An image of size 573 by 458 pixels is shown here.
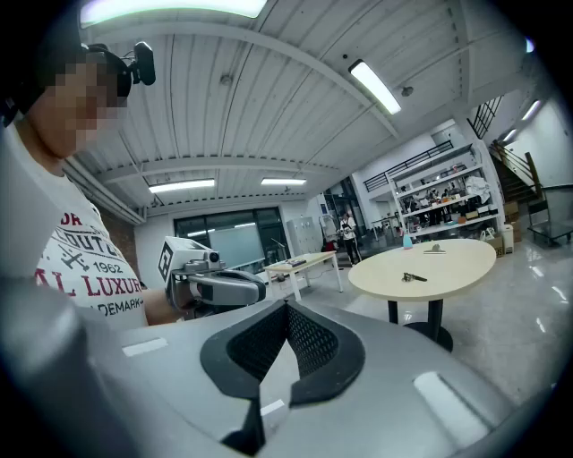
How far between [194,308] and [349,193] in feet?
20.395

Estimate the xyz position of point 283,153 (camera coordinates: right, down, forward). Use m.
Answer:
(-0.082, -1.516, 2.533)

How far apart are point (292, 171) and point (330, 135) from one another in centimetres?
129.5

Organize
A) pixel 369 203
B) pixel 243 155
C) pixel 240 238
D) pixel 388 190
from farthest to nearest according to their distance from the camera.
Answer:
pixel 369 203 → pixel 388 190 → pixel 240 238 → pixel 243 155

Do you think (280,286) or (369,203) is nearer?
(280,286)

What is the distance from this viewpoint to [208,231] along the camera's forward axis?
3622 millimetres

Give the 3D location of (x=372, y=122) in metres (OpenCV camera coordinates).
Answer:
(1.624, -2.025, 1.956)

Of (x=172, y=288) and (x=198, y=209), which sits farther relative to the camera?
(x=198, y=209)

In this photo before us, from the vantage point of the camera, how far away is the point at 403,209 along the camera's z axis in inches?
95.19

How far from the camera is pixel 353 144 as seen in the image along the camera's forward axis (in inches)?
103.30

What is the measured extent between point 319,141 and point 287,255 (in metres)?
3.413

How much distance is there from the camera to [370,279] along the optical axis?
2.281ft

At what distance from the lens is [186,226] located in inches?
133.04

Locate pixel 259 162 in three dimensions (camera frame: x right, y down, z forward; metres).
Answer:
(-0.554, -1.295, 2.474)

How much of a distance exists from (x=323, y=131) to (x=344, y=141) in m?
0.667

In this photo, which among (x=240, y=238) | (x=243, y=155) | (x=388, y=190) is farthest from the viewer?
(x=388, y=190)

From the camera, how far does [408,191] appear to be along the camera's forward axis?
205.3 centimetres

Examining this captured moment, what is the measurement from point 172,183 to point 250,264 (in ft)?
9.658

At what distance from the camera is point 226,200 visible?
12.349 feet

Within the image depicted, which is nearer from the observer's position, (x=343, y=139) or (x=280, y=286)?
(x=343, y=139)

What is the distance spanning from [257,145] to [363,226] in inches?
202.24

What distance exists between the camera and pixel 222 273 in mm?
202

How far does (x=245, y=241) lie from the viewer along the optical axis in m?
4.042
